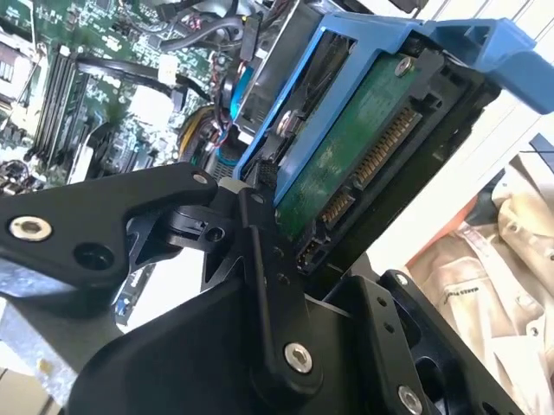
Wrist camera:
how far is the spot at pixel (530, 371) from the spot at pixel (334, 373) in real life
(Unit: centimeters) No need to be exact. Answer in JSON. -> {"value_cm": 68}
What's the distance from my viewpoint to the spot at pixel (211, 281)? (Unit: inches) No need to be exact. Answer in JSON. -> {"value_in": 4}
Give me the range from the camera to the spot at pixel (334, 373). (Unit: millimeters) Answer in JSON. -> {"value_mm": 73}
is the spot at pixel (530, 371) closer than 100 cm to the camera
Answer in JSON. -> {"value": true}
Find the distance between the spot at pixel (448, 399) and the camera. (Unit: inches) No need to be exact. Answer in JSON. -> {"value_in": 3}
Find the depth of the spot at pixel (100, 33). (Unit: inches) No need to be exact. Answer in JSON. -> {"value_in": 14}
